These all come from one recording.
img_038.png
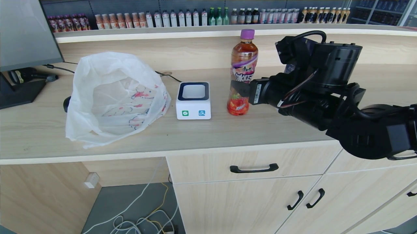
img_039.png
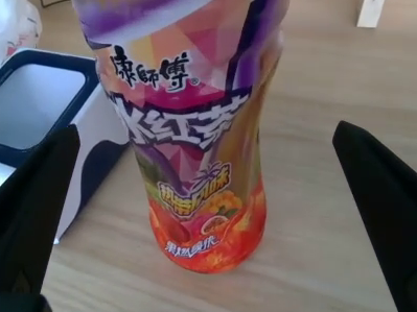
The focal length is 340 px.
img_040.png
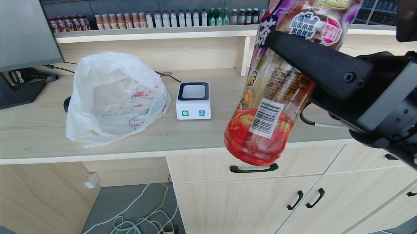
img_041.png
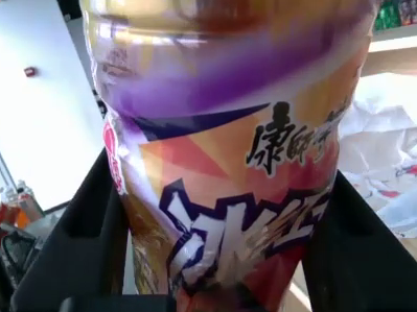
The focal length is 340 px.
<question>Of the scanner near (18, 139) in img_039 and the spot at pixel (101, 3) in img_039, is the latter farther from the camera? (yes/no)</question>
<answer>no</answer>
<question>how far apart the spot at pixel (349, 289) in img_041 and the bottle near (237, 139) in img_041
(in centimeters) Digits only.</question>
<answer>3.9</answer>
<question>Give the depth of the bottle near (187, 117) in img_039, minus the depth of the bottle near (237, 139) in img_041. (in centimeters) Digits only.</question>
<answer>3.4</answer>
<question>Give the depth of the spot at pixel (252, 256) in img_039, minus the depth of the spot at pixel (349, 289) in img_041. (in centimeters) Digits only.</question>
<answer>13.0</answer>
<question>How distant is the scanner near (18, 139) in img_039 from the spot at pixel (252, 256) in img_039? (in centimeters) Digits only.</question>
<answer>15.6</answer>
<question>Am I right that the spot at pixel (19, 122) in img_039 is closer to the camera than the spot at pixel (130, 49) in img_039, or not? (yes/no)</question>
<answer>no</answer>
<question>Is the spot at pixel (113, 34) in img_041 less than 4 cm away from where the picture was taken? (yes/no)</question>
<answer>no</answer>
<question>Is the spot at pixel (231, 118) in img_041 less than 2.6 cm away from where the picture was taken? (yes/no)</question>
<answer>no</answer>
